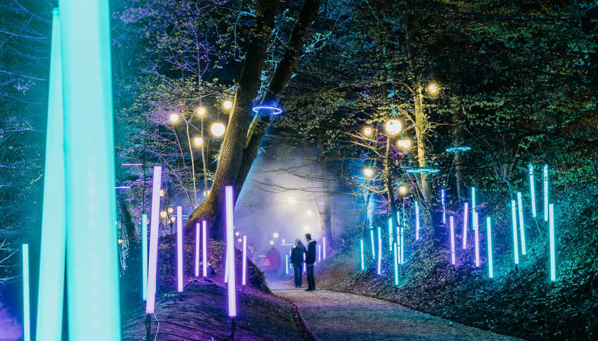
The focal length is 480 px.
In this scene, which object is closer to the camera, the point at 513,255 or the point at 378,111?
the point at 513,255

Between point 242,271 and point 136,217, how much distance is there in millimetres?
14297

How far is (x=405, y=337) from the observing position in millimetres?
7891

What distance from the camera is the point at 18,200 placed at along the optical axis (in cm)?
1412

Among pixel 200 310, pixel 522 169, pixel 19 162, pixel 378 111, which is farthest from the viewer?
pixel 378 111

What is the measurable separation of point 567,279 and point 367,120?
27.0ft

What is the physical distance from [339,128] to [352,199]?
1046cm

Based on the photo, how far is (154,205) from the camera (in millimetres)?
5653

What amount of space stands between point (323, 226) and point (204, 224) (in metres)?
20.8

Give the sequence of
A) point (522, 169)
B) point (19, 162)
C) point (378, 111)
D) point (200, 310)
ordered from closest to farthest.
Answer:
point (200, 310), point (522, 169), point (19, 162), point (378, 111)

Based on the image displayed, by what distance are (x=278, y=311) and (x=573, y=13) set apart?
8190 millimetres

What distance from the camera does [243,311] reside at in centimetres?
934

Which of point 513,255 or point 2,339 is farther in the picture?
point 2,339

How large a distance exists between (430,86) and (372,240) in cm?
820

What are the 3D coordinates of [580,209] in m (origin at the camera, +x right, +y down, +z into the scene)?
(6.14, 0.85, 10.46)

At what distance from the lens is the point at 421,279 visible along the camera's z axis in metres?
14.7

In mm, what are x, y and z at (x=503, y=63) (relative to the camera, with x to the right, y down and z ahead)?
(3580, -1872, 8391)

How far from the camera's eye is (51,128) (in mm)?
2951

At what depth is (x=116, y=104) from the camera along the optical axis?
1522 cm

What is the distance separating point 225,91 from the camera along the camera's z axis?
14346 mm

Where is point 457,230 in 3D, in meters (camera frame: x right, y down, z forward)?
(5.21, 1.98, 15.74)

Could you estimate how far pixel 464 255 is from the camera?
14.0 m

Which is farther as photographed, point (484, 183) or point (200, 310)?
point (484, 183)
